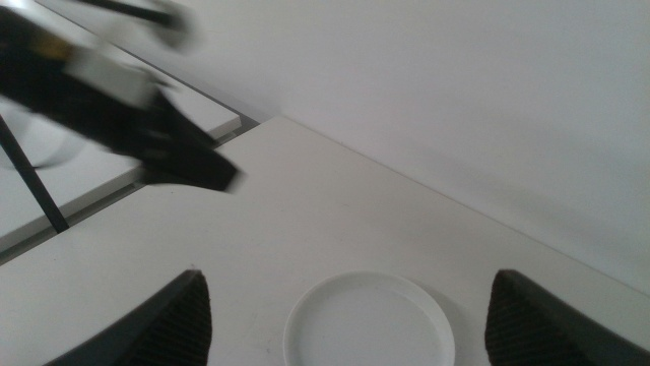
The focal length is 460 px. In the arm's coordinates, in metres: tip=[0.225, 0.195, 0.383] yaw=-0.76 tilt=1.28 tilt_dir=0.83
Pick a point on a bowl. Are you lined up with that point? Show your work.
Bowl: at (368, 324)
Going straight down, the gripper lands: below the image
Offset right in the image: about 0.030 m
Offset up in the image: about 0.255 m
Image right, in the arm's axes = (cos(yaw), sin(yaw)) = (cos(-0.76), sin(-0.76)) = (0.725, -0.689)
Image up, in the arm's axes = (-sin(yaw), cos(yaw)) = (0.689, 0.725)
Move = offset right * image right + offset up * image up = 0.030 * (0.725, -0.689) + 0.255 * (0.689, 0.725) = (0.197, 0.164) m
New position = tip + move = (0.225, 0.195) + (0.197, 0.164) = (0.422, 0.359) m
Length of the move = sqrt(0.197^2 + 0.164^2) = 0.256 m
Lined up (within 0.02 m)? 0.256 >= 0.02, so no
